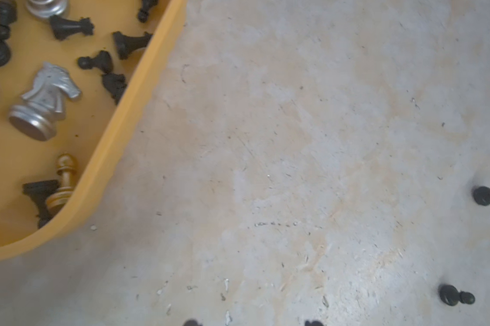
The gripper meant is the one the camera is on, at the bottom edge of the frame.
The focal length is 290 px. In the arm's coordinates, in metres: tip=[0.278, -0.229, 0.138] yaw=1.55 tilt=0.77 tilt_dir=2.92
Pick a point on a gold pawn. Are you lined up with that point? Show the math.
Gold pawn: pixel (67, 165)
Where the gripper would land if lowered vertically: (210, 283)
Error right in the image ≈ -0.102 m
Error up in the image ≈ 0.075 m
Image right, in the arm's axes = (cos(yaw), sin(yaw)) = (cos(1.55), sin(1.55)) = (0.021, 1.000)
Image up, in the arm's axes = (-sin(yaw), cos(yaw)) = (-1.000, 0.021)
Move = error right * image right + error up * image up = -0.102 * (0.021, 1.000) + 0.075 * (-1.000, 0.021) = (-0.077, -0.100) m
Target = tip + move = (0.278, -0.229) + (-0.077, -0.100) = (0.201, -0.329) m
Length of the move = sqrt((-0.077)^2 + (-0.100)^2) = 0.126 m
Lined up (within 0.02 m)? 0.126 >= 0.02, so no
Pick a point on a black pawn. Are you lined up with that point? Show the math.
Black pawn: pixel (65, 27)
Where the gripper would land if lowered vertically: (210, 283)
Error right in the image ≈ -0.117 m
Error up in the image ≈ 0.176 m
Image right, in the arm's axes = (cos(yaw), sin(yaw)) = (cos(1.55), sin(1.55)) = (0.021, 1.000)
Image up, in the arm's axes = (-sin(yaw), cos(yaw)) = (-1.000, 0.021)
Move = error right * image right + error up * image up = -0.117 * (0.021, 1.000) + 0.176 * (-1.000, 0.021) = (-0.178, -0.113) m
Target = tip + move = (0.278, -0.229) + (-0.178, -0.113) = (0.100, -0.342) m
Length of the move = sqrt((-0.178)^2 + (-0.113)^2) = 0.211 m
Lined up (within 0.02 m)? 0.211 >= 0.02, so no
